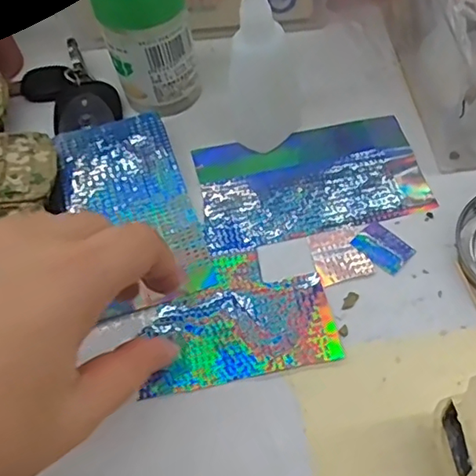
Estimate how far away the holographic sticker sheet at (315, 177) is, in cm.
31.7
